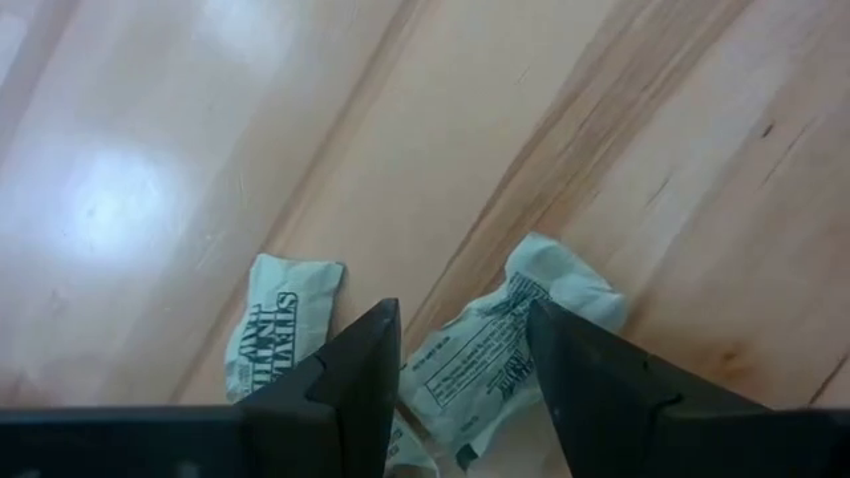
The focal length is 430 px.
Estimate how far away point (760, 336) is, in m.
0.094
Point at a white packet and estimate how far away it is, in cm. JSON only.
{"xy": [468, 383], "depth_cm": 10.9}
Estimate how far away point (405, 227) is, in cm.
12.2
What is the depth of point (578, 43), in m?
0.110
